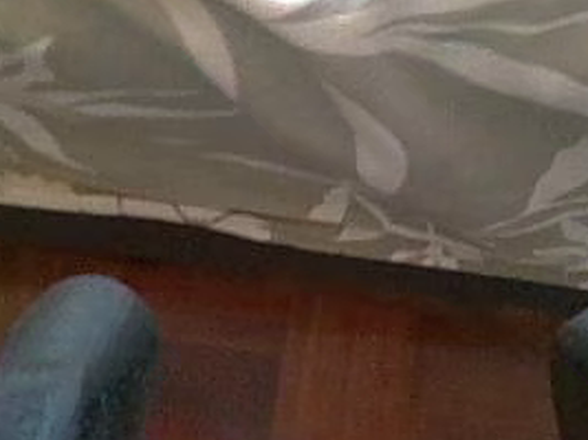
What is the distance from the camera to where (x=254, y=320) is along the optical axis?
0.680 metres

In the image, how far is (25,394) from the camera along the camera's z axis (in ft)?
0.235

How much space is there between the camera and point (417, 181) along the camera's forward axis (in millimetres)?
366

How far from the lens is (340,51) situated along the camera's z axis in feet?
0.956

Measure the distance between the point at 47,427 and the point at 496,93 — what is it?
271 millimetres

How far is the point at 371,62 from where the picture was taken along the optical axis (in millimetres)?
296

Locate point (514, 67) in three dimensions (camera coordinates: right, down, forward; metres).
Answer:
(0.075, -0.052, 0.307)

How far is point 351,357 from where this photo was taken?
2.246ft

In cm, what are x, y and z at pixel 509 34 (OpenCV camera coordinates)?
(7.1, -6.1, 29.8)

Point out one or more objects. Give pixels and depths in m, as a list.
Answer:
- sheet (309, 97): 0.310 m

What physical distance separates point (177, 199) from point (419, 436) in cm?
35.9

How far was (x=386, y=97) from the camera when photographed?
31.1cm

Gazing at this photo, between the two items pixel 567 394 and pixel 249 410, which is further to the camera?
pixel 249 410

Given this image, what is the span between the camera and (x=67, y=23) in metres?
0.288

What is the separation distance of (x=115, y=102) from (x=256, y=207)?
10.1 cm

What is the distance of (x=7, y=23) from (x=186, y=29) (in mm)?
57

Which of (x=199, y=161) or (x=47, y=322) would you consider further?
(x=199, y=161)

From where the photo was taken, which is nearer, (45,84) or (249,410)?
(45,84)
